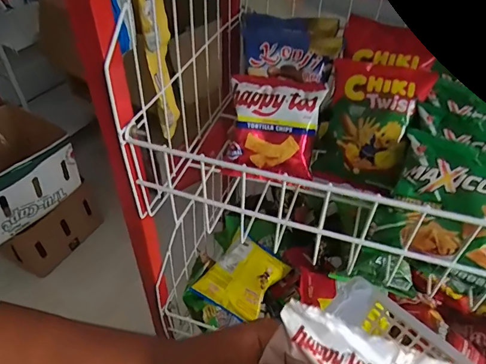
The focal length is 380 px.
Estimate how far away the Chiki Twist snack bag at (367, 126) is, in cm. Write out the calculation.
Edge pixels: (389, 66), (358, 189)
Physical span ≈ 16.5 cm
Span in pixels = √((389 - 358)² + (189 - 66)²) = 127 px
Depth = focal length · physical span / span in pixels = 380 · 16.5 / 127 = 49.4 cm
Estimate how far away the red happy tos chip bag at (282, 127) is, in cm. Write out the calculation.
Edge pixels: (281, 78), (263, 170)
Physical span ≈ 12.2 cm
Span in pixels = √((281 - 263)² + (170 - 78)²) = 94 px
Depth = focal length · physical span / span in pixels = 380 · 12.2 / 94 = 49.3 cm
